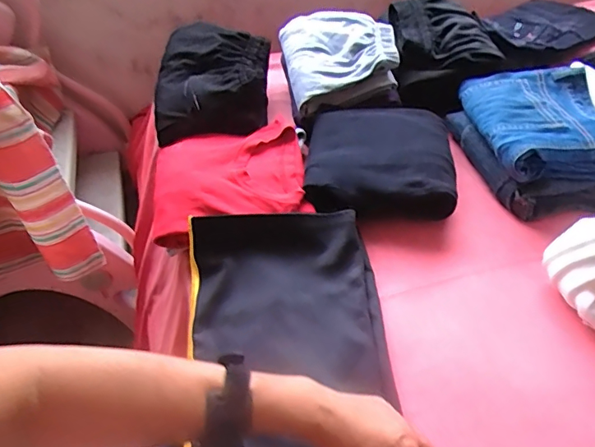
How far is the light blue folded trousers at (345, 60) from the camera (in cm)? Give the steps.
Edges: (286, 72), (391, 25)
Actual size ≈ 20.2 cm
Size in pixels = √((391 - 286)² + (72 - 25)²) = 115 px
Focal length ≈ 500 px
Distance = focal length × actual size / size in pixels = 500 × 20.2 / 115 = 87.8 cm
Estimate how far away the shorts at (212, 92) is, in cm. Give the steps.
Edges: (204, 22), (204, 135)
Actual size ≈ 19.4 cm
Size in pixels = 135 - 22 = 113 px
Distance = focal length × actual size / size in pixels = 500 × 19.4 / 113 = 85.8 cm
